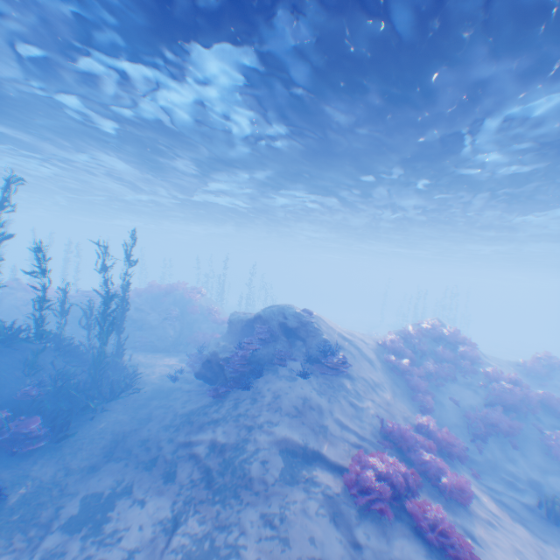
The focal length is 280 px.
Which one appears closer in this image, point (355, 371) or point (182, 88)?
point (182, 88)

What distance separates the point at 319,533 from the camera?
646cm

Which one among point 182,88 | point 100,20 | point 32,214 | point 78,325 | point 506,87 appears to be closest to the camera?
point 100,20

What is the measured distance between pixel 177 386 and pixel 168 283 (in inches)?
480

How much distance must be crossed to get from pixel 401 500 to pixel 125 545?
692 cm

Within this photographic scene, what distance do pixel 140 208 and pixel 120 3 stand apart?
103 ft

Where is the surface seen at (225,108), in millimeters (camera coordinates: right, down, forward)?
(-2260, -7069, 11570)

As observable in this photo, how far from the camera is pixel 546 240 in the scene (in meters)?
26.5

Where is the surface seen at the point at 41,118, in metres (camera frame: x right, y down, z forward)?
(-12.26, -8.30, 14.40)

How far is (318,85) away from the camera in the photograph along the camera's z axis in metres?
9.53

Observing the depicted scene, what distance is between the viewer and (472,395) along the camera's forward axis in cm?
1363

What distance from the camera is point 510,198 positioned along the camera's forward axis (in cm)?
1736

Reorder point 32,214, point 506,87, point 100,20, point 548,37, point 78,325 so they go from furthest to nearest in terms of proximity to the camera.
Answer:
1. point 32,214
2. point 78,325
3. point 506,87
4. point 100,20
5. point 548,37

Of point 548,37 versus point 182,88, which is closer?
point 548,37

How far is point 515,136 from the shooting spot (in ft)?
36.1

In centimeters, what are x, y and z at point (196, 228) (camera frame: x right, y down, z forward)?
(-1413, -866, 4734)

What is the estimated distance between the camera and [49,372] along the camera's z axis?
11.5 meters

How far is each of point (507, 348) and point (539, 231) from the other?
24094 millimetres

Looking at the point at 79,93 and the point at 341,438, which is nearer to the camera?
the point at 341,438

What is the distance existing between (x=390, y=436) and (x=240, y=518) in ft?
18.6

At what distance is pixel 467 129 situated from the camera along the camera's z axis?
11.0m

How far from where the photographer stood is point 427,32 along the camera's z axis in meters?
7.16

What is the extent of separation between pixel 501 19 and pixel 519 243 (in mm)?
30256
